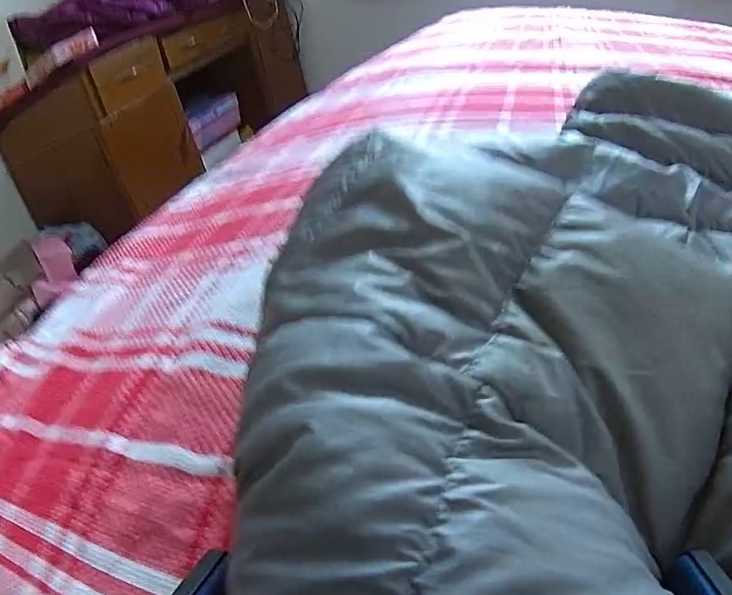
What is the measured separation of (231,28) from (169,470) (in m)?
1.80

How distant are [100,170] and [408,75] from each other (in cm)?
107.7

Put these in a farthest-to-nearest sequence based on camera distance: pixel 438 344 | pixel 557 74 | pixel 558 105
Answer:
pixel 557 74 → pixel 558 105 → pixel 438 344

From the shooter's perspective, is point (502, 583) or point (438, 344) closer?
point (502, 583)

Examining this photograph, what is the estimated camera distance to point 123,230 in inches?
54.39

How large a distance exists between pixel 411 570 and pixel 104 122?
4.623ft

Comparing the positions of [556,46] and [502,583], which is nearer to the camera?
[502,583]

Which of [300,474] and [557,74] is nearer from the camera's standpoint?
[300,474]

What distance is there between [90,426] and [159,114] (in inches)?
55.03

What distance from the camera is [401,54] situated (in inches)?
26.08

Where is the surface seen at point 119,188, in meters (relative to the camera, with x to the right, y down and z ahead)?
(-0.679, -0.324, 1.283)

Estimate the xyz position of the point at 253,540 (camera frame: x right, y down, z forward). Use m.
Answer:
(-0.021, 0.041, 0.080)

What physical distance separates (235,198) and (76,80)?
3.715 feet

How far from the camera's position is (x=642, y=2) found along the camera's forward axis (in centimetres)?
143.5

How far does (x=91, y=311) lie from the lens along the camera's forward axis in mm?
268

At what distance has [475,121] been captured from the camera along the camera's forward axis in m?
0.35

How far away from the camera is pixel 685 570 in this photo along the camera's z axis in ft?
0.25

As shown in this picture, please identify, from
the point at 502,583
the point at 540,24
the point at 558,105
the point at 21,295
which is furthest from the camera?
the point at 21,295

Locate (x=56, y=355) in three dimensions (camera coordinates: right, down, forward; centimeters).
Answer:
(-17.0, 2.1, 24.3)

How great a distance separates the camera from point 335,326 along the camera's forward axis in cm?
10.5

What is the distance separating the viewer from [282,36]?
1.85 m

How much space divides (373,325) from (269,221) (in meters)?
0.19

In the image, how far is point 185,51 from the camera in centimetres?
141.5
